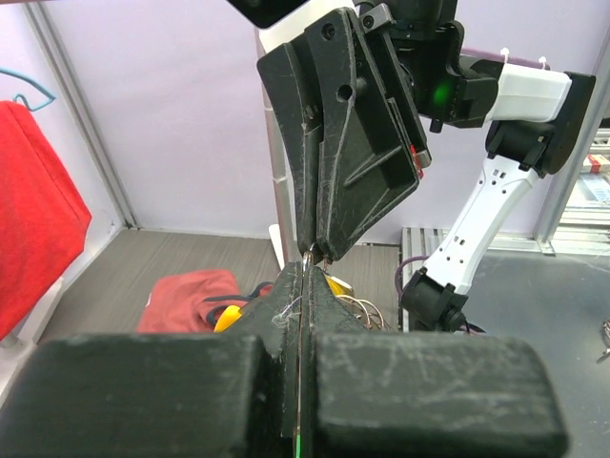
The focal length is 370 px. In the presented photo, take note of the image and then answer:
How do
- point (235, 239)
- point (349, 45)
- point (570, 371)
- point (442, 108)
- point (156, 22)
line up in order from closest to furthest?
1. point (349, 45)
2. point (442, 108)
3. point (570, 371)
4. point (156, 22)
5. point (235, 239)

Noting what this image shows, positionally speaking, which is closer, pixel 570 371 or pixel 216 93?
pixel 570 371

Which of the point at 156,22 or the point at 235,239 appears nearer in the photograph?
the point at 156,22

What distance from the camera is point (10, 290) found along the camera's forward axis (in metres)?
0.54

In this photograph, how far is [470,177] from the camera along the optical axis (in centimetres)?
77.5

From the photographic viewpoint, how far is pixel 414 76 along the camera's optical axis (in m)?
0.27

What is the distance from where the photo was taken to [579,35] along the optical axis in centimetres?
58.9

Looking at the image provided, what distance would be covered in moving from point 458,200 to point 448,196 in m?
0.03

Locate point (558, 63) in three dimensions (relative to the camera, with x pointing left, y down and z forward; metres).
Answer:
(-0.423, -0.279, 0.616)

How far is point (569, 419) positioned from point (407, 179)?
1.723ft

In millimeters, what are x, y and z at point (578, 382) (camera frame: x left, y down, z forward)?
(-408, 226, 551)

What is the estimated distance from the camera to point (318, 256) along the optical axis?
0.17 metres

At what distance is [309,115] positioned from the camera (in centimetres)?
19.1

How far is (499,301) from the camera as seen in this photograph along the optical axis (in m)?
0.68

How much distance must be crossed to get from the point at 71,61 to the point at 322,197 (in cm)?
85.6

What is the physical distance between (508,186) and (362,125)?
38.5cm

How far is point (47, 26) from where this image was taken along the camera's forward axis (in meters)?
0.73

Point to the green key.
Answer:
(297, 449)
